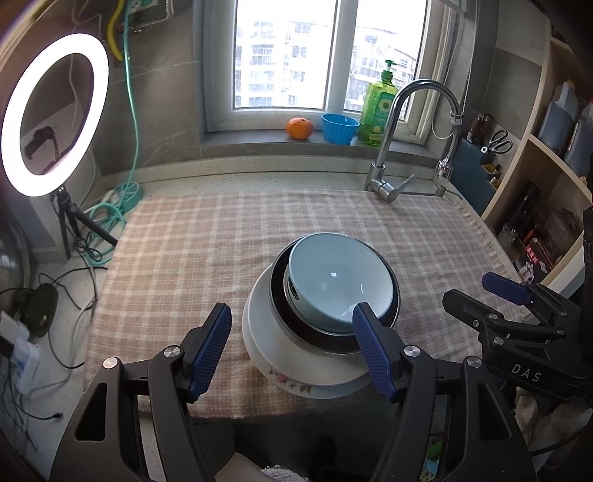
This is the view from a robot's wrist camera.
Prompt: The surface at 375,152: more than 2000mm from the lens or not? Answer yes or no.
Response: no

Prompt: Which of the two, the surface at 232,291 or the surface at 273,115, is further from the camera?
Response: the surface at 273,115

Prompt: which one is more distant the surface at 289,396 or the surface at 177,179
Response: the surface at 177,179

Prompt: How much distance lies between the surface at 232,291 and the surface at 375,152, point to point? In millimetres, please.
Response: 576mm

